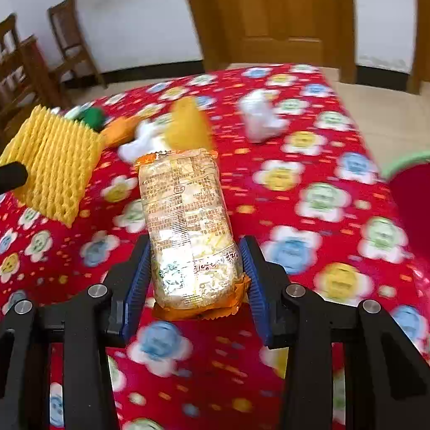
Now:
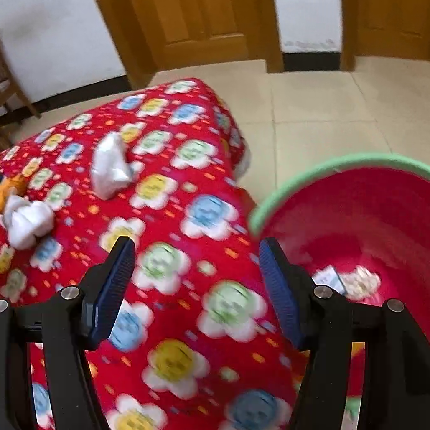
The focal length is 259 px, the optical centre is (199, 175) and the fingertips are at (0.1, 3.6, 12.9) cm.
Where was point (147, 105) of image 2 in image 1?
[276, 78]
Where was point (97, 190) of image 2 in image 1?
[253, 133]
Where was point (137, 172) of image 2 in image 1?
[285, 126]
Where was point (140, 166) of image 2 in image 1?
[286, 122]
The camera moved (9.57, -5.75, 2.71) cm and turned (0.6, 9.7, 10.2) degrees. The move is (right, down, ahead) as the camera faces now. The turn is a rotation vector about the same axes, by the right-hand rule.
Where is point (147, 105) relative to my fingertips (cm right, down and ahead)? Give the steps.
Same point in image 1: (276, 78)
Lens distortion: too large to triangulate
Estimated depth ≈ 33.5 cm
Right of the camera ≈ -7.0 cm
Down from the camera ≈ -9.3 cm
Offset = (right, down, depth) − fingertips = (-7.0, -9.3, 33.5) − (0.1, 3.6, 12.9) = (-7.1, -12.9, 20.6) cm
Would closing now pinch that exact spot? no
